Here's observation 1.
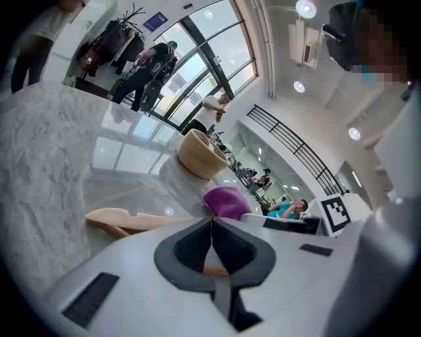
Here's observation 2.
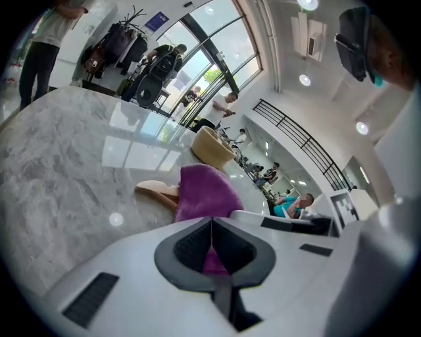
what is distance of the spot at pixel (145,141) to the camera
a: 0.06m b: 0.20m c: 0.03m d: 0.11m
b
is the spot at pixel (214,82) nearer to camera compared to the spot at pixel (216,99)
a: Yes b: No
b
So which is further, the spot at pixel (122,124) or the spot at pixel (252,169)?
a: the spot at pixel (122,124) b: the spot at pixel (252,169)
b
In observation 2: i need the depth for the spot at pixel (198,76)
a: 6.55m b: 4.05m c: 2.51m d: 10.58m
c
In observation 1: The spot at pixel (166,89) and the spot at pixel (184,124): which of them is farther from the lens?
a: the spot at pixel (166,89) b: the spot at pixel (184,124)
b
